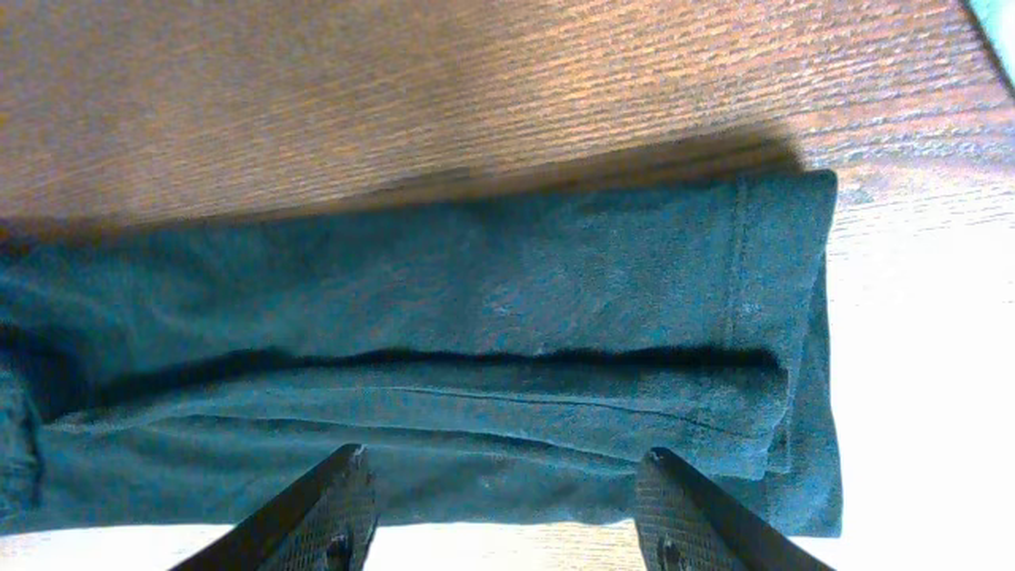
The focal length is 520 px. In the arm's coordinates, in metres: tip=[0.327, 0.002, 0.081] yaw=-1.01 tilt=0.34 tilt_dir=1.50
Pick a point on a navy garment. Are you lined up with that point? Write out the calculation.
Navy garment: pixel (516, 338)
Going straight down, the gripper lands at: (568, 342)
Gap right in the image ~ -0.018 m
Gap up in the image ~ 0.000 m
Image right, in the arm's axes = (cos(yaw), sin(yaw)) = (cos(-1.01), sin(-1.01)) = (0.532, -0.847)
Image up, in the arm's axes = (-sin(yaw), cos(yaw)) = (0.847, 0.532)
Move = gap right * image right + gap up * image up = -0.018 * (0.532, -0.847) + 0.000 * (0.847, 0.532) = (-0.010, 0.015) m
New position = tip + move = (0.327, 0.002) + (-0.010, 0.015) = (0.317, 0.017) m
Distance to move = sqrt((-0.010)**2 + 0.015**2) = 0.018 m
Lined up (within 0.02 m)? 0.018 < 0.02, so yes
